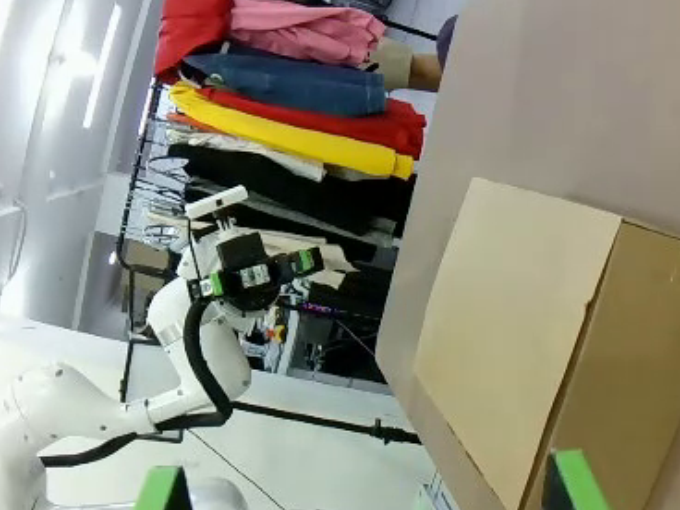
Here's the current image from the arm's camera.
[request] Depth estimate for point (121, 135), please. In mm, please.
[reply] That's 6320 millimeters.
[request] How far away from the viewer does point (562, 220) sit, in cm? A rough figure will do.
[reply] I'd estimate 39 centimeters.
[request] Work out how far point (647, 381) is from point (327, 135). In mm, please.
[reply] It comes to 1660 millimeters.
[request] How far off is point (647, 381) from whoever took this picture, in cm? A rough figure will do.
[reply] It's about 35 centimeters away.
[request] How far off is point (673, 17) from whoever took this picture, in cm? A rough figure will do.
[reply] Point (673, 17) sits about 44 centimeters away.
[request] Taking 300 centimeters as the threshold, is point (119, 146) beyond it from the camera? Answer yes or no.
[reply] yes
